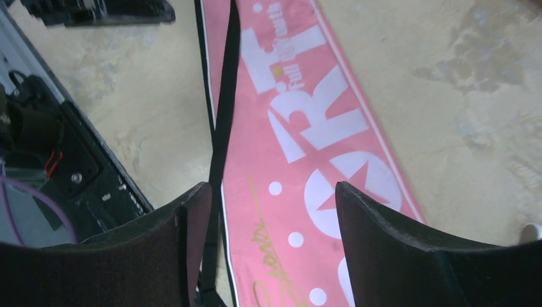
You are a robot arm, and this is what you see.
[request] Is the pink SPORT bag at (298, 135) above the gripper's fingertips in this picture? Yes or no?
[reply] Yes.
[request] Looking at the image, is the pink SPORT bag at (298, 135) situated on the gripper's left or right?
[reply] Right for the pink SPORT bag.
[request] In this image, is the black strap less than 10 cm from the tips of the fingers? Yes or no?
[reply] no
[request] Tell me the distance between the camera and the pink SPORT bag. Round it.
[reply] 32 cm.
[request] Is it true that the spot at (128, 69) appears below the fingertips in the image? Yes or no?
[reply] No.
